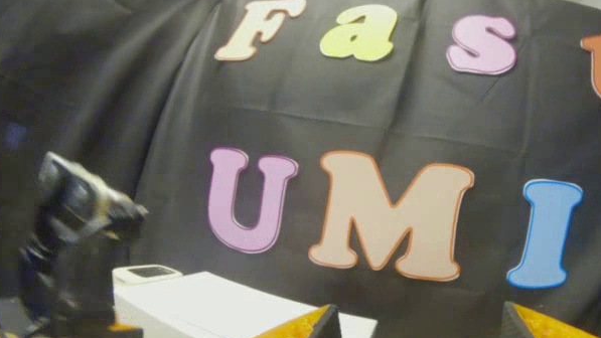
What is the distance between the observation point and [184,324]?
0.440 metres

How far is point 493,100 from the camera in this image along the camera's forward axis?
2.105ft

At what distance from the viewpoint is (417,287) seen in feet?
2.123

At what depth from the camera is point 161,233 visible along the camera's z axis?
95.2 centimetres

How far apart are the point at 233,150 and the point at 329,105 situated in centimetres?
30.2

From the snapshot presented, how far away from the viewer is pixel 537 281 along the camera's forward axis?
1.751ft

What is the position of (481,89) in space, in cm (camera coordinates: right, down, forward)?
(42.5, -22.9, 65.9)

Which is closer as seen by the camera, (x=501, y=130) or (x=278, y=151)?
(x=501, y=130)

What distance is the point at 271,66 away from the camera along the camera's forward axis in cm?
89.8

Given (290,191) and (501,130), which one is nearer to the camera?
(501,130)

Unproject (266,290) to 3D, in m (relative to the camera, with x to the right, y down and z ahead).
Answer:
(-0.112, 0.352, 0.794)

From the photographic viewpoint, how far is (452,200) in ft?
2.115

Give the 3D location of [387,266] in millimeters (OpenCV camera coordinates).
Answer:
(187, 254, 682)

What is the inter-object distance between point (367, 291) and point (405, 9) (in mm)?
869

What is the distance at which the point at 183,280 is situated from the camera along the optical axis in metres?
0.664

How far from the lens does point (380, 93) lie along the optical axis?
759 millimetres

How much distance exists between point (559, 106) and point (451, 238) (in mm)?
461

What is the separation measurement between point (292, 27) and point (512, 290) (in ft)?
3.355

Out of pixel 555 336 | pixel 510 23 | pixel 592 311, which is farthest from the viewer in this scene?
pixel 510 23

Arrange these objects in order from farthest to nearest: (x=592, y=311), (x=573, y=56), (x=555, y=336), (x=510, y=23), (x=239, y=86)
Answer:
1. (x=239, y=86)
2. (x=510, y=23)
3. (x=573, y=56)
4. (x=592, y=311)
5. (x=555, y=336)

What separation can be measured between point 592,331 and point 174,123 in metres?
1.397

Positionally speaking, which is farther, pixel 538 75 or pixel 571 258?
pixel 538 75

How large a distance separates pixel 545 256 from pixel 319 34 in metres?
0.904
